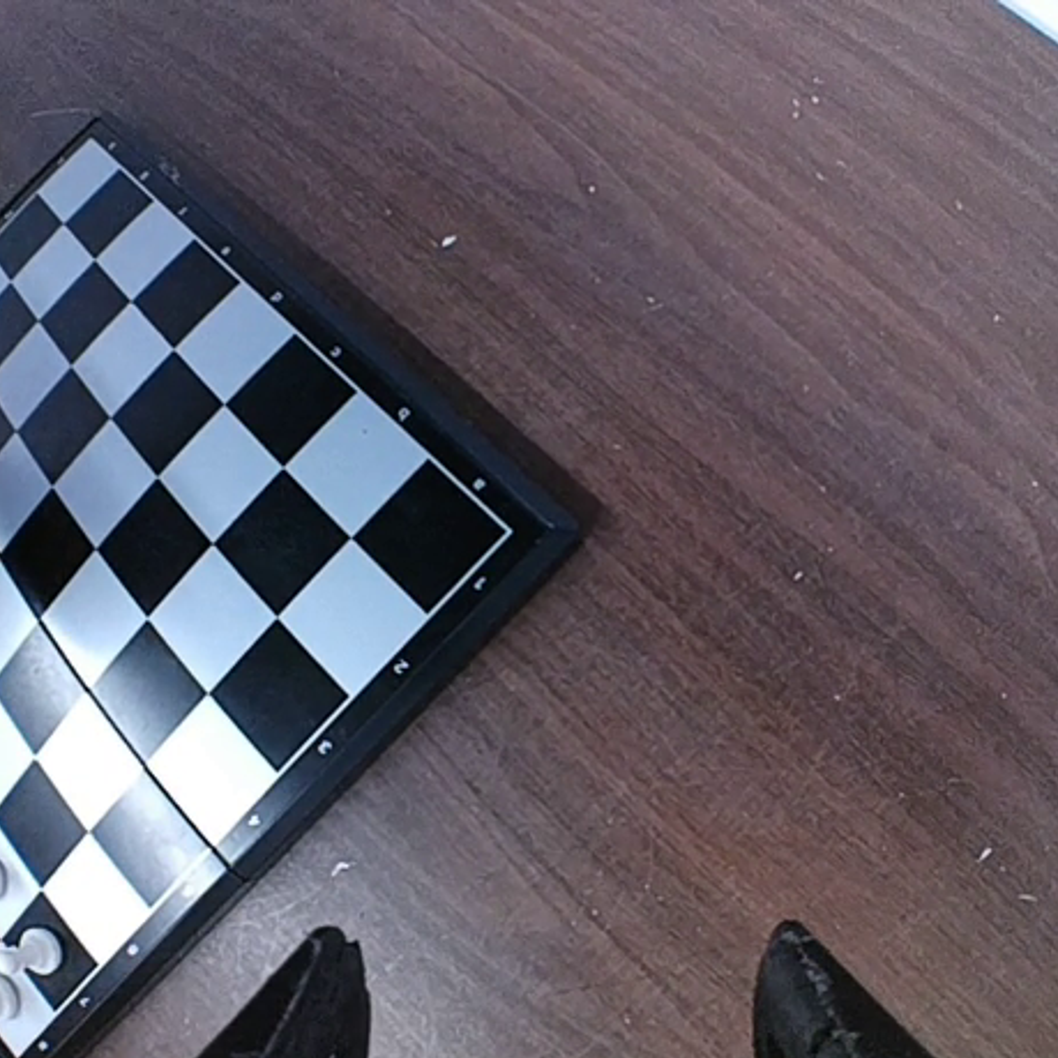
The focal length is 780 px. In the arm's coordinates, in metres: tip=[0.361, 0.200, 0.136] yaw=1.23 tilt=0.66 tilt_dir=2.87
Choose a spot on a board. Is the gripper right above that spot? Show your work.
Board: at (171, 542)
Going straight down, the gripper lands at: (580, 844)
Offset right in the image: about -0.122 m
Offset up in the image: about 0.087 m
Image right, in the arm's axes = (cos(yaw), sin(yaw)) = (cos(1.23), sin(1.23)) = (0.334, 0.942)
Image up, in the arm's axes = (-sin(yaw), cos(yaw)) = (-0.942, 0.334)
Move = offset right * image right + offset up * image up = -0.122 * (0.334, 0.942) + 0.087 * (-0.942, 0.334) = (-0.123, -0.086) m
Target = tip + move = (0.361, 0.200) + (-0.123, -0.086) = (0.238, 0.114) m
Length of the move = sqrt((-0.123)^2 + (-0.086)^2) = 0.150 m
Lined up (within 0.02 m)? 0.150 >= 0.02, so no
